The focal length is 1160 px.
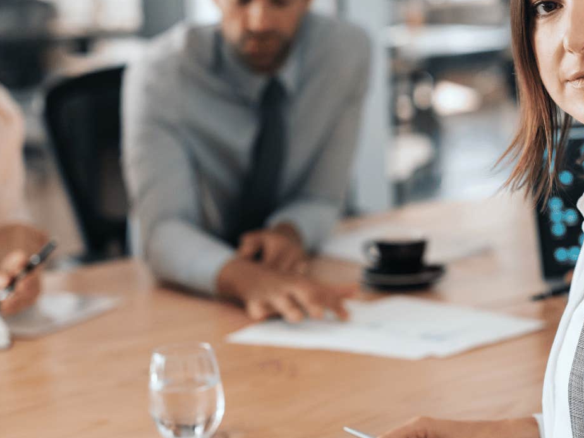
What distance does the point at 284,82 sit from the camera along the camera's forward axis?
2733 mm

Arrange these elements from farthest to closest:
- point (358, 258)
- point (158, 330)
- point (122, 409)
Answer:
point (358, 258)
point (158, 330)
point (122, 409)

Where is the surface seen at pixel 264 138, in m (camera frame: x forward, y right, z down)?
(2.75, -0.06, -0.19)

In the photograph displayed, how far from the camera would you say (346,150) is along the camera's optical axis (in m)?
2.86

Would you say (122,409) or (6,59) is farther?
(6,59)

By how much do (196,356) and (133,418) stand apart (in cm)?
17

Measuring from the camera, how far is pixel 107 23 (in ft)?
17.1

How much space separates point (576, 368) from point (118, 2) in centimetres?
430

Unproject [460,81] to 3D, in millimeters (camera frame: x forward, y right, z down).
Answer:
(5991, 873, -716)

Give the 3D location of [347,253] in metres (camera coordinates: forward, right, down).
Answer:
(2.55, 0.12, 0.08)

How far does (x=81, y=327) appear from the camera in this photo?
6.88 ft

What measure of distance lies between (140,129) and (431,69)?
3072 mm

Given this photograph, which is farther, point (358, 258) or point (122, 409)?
point (358, 258)

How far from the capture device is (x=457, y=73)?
19.2ft

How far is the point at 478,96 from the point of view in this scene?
628 cm

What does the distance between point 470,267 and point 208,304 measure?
55 cm

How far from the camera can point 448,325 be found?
198 centimetres

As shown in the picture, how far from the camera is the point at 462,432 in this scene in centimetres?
137

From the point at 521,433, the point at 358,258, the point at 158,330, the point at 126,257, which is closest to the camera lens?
the point at 521,433

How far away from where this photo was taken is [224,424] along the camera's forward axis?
1.60m

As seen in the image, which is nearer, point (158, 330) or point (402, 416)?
point (402, 416)

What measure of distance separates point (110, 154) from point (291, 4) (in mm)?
721

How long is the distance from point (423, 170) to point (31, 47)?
5.95 ft
